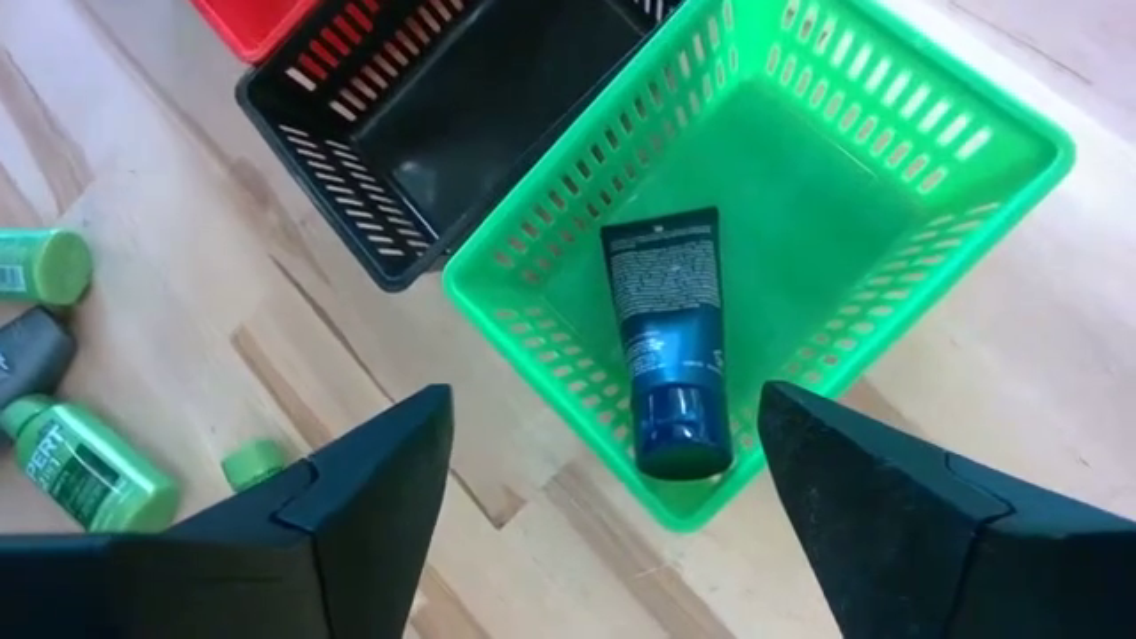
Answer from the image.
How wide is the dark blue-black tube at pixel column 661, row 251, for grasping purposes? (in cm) 3.1
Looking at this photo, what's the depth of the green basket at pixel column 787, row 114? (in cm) 21.8
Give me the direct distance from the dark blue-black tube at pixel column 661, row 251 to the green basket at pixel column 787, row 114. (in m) 0.074
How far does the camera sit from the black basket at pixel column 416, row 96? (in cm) 26.0
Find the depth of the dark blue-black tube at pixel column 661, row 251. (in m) 0.208
